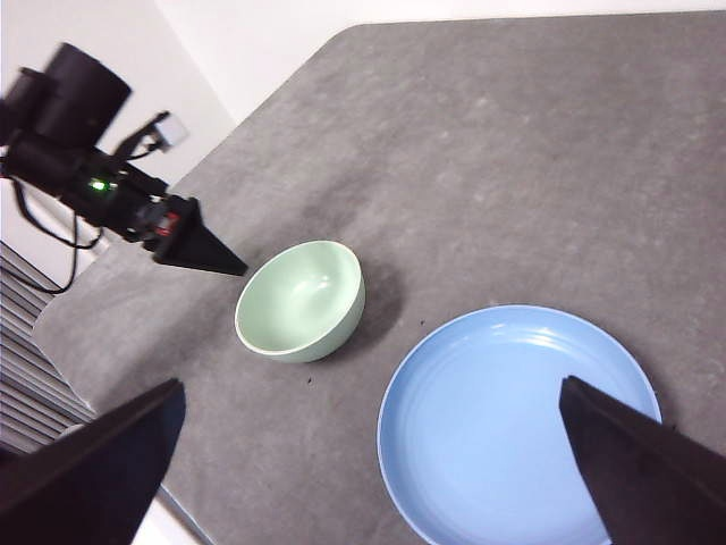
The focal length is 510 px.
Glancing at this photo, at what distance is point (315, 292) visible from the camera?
562 millimetres

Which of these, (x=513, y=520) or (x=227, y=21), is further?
(x=227, y=21)

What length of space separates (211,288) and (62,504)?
1.896 feet

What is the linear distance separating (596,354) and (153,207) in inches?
15.78

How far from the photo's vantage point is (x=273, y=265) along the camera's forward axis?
56.2cm

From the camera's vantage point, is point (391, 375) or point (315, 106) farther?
point (315, 106)

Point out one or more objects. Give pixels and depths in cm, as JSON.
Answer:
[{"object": "bowl", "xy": [301, 300], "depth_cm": 56.1}]

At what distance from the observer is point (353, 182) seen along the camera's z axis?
2.208 feet

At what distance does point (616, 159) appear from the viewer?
525 mm

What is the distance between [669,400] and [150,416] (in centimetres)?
36.9

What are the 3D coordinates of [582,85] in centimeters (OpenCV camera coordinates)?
(25.4, -22.4, 62.1)

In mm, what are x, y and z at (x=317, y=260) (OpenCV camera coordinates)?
(-61, -11, 562)

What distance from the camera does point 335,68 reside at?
0.907 metres

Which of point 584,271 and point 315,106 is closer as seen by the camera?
point 584,271

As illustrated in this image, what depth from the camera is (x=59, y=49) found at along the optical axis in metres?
0.425

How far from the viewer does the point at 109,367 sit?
61.4cm

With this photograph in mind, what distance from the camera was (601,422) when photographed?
10.2cm

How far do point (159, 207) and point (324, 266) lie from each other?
176 millimetres
